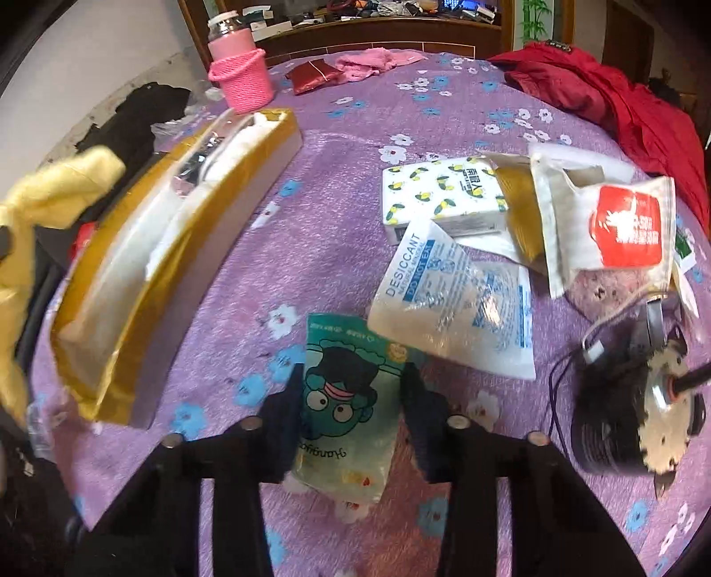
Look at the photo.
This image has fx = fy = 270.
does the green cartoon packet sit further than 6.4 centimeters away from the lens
Yes
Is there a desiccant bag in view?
Yes
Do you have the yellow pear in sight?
No
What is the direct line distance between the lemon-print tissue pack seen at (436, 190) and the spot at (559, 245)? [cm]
7.5
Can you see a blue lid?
No
